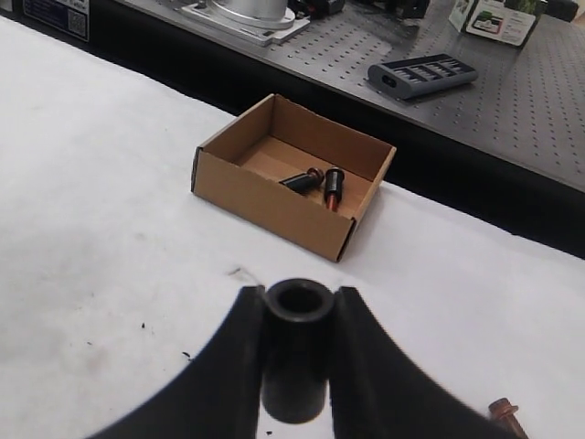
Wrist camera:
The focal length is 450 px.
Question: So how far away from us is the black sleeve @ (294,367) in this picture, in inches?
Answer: The camera sees the black sleeve @ (294,367) at a depth of 4.3 inches.

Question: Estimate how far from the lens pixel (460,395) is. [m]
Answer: In camera coordinates, pixel (460,395) has a depth of 0.314 metres.

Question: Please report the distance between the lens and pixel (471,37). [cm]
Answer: Pixel (471,37) sits 93.0 centimetres from the camera.

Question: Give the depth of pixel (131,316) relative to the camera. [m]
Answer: From where the picture was taken, pixel (131,316) is about 0.298 metres away.

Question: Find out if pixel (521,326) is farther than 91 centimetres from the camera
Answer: No.

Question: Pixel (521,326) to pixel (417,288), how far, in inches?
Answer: distance from pixel (521,326) to pixel (417,288) is roughly 3.7 inches

